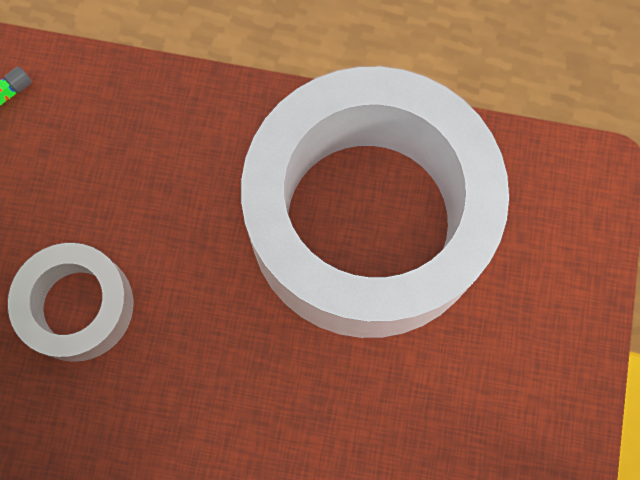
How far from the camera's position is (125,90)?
39.9 centimetres

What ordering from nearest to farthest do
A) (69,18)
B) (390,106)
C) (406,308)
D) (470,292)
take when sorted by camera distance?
1. (406,308)
2. (390,106)
3. (470,292)
4. (69,18)

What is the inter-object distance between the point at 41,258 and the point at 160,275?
0.053 meters

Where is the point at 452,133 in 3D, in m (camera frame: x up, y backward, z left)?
(0.045, -0.342, -0.056)

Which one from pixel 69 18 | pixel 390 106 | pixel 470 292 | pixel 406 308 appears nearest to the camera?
pixel 406 308

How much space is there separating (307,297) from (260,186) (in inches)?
2.01

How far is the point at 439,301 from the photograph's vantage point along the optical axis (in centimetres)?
32.4

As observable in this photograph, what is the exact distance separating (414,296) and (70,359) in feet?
0.509

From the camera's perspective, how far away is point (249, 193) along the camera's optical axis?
13.19 inches

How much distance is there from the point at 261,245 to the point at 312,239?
0.179ft

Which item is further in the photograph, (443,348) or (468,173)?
(443,348)

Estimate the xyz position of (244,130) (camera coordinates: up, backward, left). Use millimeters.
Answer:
(54, -394, 37)

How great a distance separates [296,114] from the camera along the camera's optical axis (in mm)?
344

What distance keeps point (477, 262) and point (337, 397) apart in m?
0.090

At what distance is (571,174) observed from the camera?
389 mm

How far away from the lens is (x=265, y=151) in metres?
0.340

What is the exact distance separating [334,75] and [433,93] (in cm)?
4.3

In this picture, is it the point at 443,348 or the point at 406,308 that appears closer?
the point at 406,308

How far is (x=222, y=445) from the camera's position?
0.356 m

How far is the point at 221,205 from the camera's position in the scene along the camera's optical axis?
38.4cm

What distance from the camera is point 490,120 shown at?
39.6cm

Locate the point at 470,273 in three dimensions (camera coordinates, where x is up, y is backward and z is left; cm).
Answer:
(-1.4, -32.7, -6.1)
